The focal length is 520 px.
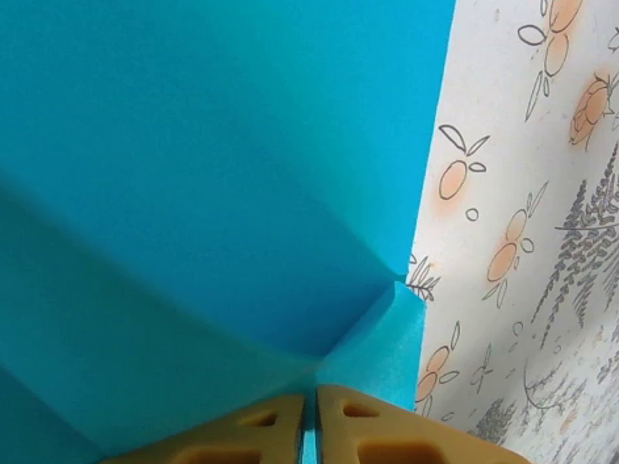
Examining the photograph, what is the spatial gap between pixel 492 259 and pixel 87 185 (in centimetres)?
10.2

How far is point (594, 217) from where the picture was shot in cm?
17.1

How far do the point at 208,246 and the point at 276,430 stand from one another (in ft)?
0.10

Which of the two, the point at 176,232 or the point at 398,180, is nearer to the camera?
the point at 176,232

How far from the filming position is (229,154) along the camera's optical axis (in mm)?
60

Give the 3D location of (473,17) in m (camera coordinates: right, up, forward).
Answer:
(0.026, 0.034, 0.083)

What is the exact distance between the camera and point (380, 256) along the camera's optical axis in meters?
0.09

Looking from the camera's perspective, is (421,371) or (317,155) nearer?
(317,155)

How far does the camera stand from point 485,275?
12.9cm

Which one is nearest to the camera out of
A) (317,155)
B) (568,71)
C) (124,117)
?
(124,117)

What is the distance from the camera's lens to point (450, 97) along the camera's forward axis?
88mm

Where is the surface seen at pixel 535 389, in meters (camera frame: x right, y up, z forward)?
(0.091, -0.064, 0.211)

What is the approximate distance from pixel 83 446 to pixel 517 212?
0.345 ft

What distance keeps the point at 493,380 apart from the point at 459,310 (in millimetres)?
56

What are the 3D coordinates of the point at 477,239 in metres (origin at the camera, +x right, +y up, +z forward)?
(0.038, -0.002, 0.117)

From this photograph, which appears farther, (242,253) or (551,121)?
(551,121)

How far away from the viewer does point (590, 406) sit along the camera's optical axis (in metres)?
0.33

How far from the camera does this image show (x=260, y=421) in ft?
0.26

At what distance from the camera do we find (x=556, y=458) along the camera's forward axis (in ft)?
1.04

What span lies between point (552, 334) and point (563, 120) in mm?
101

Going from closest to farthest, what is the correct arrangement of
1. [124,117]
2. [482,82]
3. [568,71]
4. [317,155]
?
1. [124,117]
2. [317,155]
3. [482,82]
4. [568,71]

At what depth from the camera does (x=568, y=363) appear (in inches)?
9.21

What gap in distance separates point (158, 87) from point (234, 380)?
0.04 m
